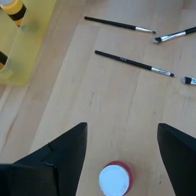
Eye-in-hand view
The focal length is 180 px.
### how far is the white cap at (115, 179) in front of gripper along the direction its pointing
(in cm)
2.4cm

